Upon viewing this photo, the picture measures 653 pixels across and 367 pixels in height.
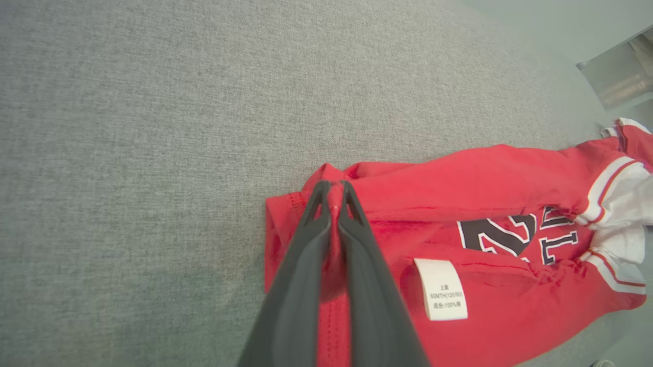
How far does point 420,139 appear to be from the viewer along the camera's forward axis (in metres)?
0.196

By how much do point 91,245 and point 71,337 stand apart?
0.038m

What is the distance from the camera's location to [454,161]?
17.7 cm

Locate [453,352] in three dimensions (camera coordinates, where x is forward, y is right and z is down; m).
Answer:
(0.148, 0.078, 0.111)

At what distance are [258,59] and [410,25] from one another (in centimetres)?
17.1

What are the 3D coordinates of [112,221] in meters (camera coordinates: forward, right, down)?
(0.110, -0.099, 0.022)

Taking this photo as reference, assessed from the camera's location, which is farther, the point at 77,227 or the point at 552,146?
the point at 552,146

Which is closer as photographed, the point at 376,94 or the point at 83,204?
the point at 83,204

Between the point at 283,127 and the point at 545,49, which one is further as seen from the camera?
the point at 545,49

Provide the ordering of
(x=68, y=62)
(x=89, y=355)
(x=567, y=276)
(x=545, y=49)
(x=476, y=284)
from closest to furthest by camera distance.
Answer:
(x=89, y=355)
(x=68, y=62)
(x=476, y=284)
(x=567, y=276)
(x=545, y=49)

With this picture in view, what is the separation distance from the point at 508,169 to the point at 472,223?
5.4 cm

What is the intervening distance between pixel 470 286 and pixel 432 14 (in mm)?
282

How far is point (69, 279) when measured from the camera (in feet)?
0.324

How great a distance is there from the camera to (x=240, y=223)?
5.12 inches

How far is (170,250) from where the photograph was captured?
115 mm

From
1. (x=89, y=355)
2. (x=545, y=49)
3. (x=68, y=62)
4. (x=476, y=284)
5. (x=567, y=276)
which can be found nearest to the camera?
(x=89, y=355)

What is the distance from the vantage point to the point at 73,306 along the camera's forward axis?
0.097 meters

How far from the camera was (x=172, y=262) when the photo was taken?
11.5 centimetres

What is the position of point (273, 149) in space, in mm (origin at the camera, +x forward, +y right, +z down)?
(148, -32, -14)

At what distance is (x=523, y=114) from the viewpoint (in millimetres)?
274

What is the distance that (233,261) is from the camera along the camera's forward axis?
0.125 metres

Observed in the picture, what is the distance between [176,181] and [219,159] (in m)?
0.024

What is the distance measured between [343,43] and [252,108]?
0.100 metres
